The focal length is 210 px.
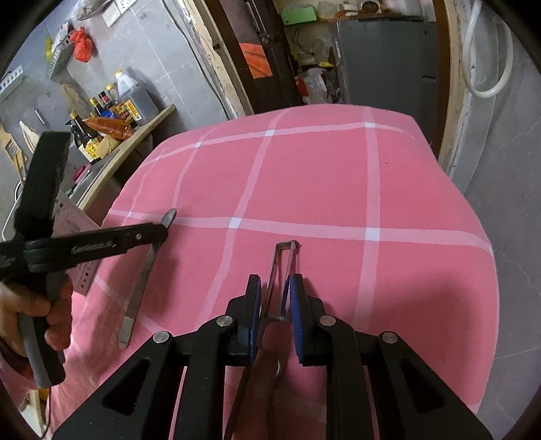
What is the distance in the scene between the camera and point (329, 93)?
1207 mm

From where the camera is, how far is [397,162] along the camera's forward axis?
0.131 metres

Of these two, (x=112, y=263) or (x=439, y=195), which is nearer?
(x=439, y=195)

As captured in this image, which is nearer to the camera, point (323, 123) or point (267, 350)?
point (267, 350)

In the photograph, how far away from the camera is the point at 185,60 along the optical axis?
0.447 m

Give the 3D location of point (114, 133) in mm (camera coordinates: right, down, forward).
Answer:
(-559, -336, 524)

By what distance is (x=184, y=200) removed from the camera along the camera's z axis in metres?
0.209

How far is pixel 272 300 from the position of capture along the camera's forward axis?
0.121 meters

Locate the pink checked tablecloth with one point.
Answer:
[338, 186]

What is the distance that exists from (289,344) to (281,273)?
1.77 inches

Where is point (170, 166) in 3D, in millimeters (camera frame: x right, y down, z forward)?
(-139, -85, 253)

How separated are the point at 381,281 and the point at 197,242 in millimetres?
144

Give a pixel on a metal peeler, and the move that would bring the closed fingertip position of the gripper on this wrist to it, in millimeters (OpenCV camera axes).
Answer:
(282, 264), offset (6, -14, 1)

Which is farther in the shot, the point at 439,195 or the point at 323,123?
the point at 323,123

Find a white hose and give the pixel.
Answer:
[468,49]

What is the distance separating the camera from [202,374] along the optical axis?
1.92 inches

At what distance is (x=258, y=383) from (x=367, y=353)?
0.063 metres

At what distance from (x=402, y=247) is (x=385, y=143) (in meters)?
0.089

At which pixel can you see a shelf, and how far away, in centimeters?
(133,143), 49.0 centimeters

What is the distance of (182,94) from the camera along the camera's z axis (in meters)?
0.560

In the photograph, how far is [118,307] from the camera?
16.5 centimetres
